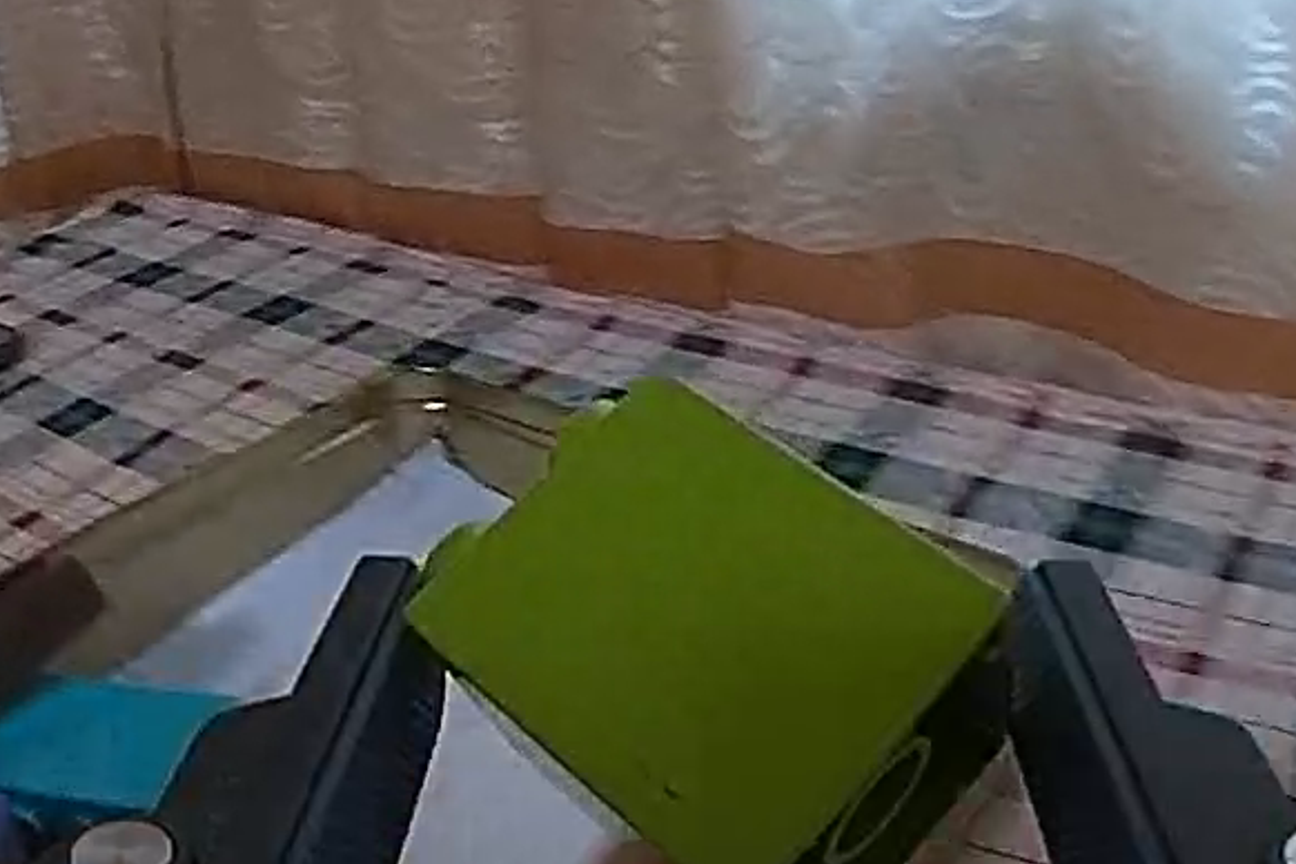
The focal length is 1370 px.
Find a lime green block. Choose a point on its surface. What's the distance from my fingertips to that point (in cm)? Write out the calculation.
Where the fingertips would meet: pixel (726, 613), depth ≈ 12.9 cm
Lime green block: pixel (704, 626), depth ≈ 10.0 cm
Ahead = object depth - fingertip depth = 10.0 - 12.9 = -2.9 cm
Right of the fingertips ≈ -0.2 cm
Down from the fingertips ≈ -0.7 cm
Distance = √(ahead² + right² + down²) = √((-2.9)² + (-0.2)² + (-0.7)²) = 3.0 cm
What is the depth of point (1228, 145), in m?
0.43
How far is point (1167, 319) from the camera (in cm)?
46.3
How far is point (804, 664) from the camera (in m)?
0.10
